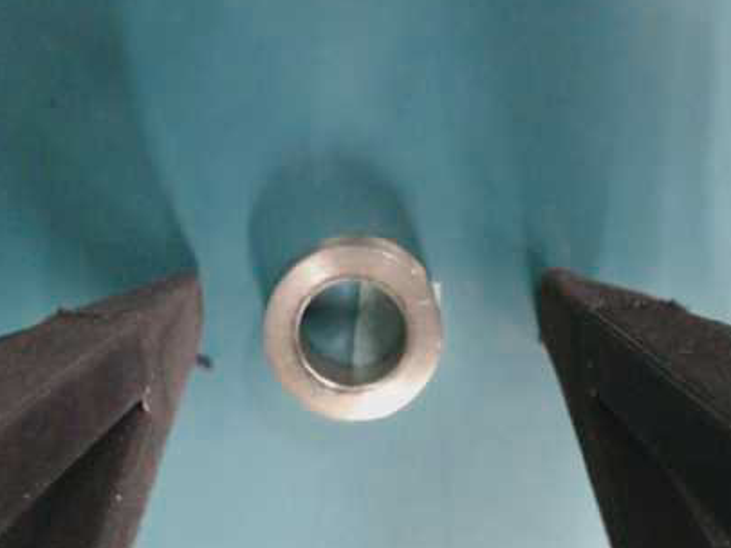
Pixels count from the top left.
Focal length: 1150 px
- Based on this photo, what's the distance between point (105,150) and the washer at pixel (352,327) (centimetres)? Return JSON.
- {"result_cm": 3.7}
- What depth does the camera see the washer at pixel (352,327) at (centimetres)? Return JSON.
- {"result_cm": 14.3}
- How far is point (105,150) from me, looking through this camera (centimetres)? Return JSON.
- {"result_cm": 13.9}
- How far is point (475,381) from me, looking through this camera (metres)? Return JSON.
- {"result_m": 0.144}
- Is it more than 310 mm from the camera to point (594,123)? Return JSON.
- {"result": false}
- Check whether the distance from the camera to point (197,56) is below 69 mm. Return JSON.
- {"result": false}
